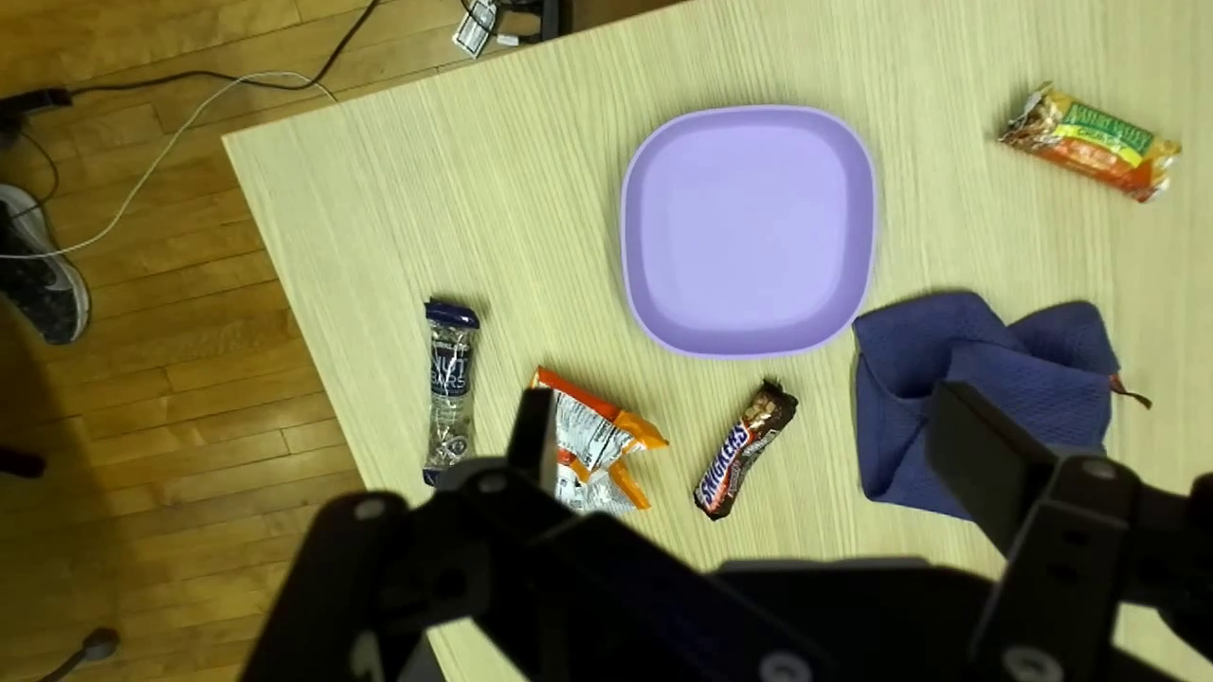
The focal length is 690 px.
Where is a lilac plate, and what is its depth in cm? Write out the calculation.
Pixel: (750, 227)
Edges: (620, 231), (875, 231)
Span in the image = 875 − 620 = 255 px
True span ≈ 18.6 cm
Depth = focal length × true span ÷ span in the image = 690 × 18.6 ÷ 255 = 50.3 cm
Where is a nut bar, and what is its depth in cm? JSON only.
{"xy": [449, 388], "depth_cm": 55.6}
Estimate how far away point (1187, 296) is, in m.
0.538
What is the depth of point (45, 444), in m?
1.437
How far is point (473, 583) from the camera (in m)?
0.118
